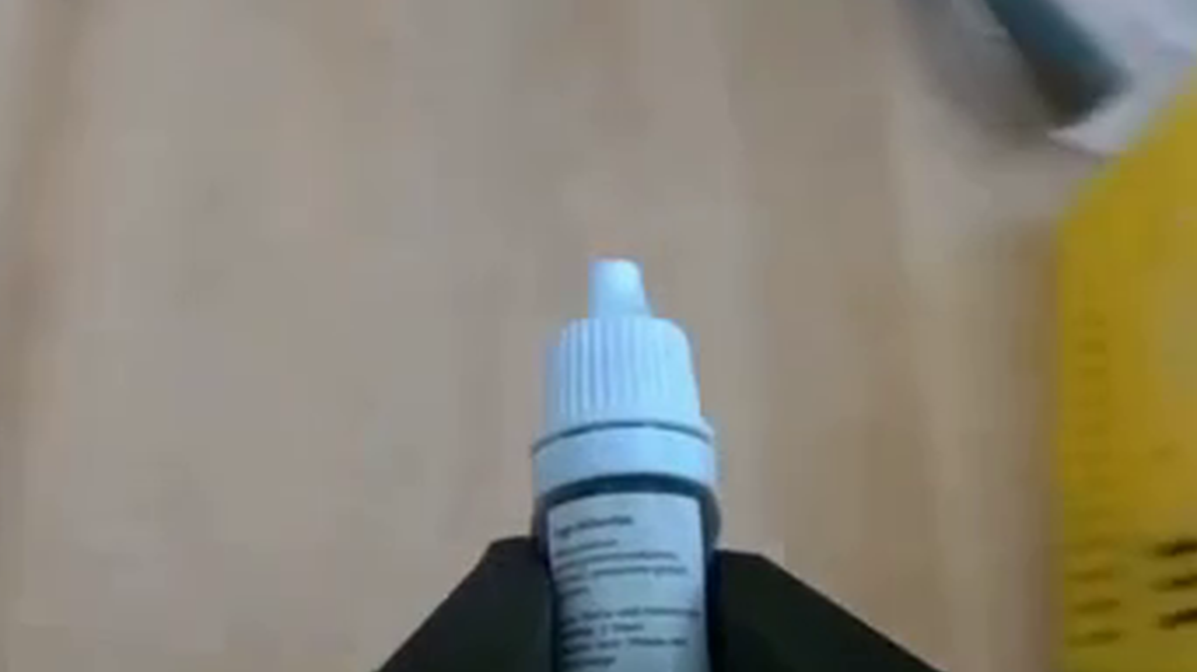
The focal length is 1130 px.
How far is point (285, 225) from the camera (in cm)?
20.6
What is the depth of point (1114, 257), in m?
0.267
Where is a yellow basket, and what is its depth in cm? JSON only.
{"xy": [1170, 628], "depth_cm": 21.7}
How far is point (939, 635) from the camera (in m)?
0.237
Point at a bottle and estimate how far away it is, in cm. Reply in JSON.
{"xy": [624, 453], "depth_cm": 9.9}
